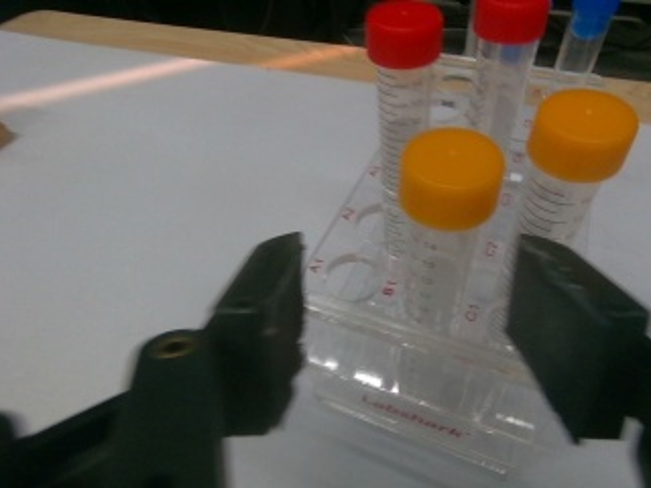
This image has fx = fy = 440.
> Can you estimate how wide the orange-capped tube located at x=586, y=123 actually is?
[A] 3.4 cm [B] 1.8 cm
[B] 1.8 cm
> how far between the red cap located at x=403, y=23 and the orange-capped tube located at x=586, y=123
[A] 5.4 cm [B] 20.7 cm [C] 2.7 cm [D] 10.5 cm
[A] 5.4 cm
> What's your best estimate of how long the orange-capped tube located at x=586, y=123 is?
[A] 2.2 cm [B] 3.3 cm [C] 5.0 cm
[B] 3.3 cm
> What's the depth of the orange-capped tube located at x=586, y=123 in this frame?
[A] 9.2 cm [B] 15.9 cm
[A] 9.2 cm
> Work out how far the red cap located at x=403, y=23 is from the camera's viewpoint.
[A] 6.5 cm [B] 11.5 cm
[B] 11.5 cm
